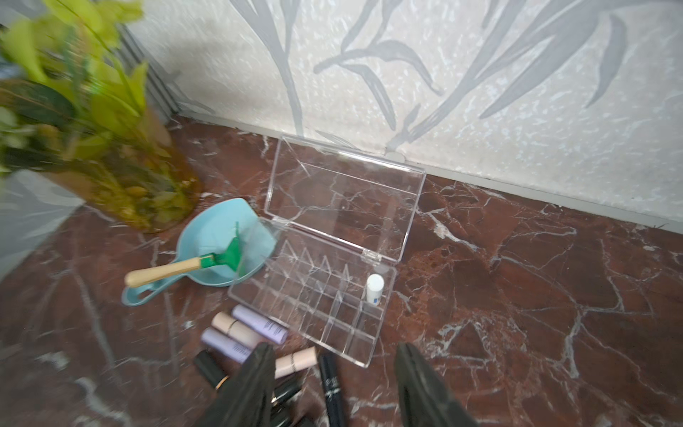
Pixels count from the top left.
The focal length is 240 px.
In the approach direction, what's the distance between the fingertips and the organizer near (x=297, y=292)? Round it. Spell it out.
Twenty centimetres.
how far left or right do the fingers have to go to be in line with the organizer
Round it. Spell it out.
Left: five centimetres.
